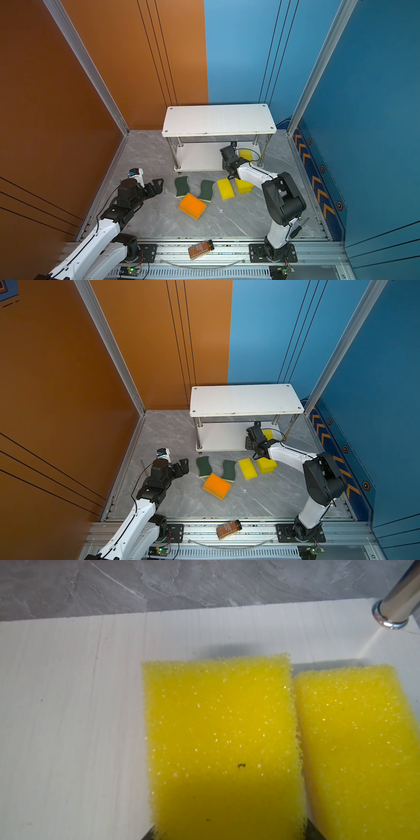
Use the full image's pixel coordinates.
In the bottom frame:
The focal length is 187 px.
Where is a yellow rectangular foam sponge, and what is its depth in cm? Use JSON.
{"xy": [221, 731], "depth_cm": 7.9}
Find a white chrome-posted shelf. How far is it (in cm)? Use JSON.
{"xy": [63, 704], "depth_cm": 13.1}
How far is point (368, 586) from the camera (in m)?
0.269
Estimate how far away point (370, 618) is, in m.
0.163
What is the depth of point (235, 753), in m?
0.079
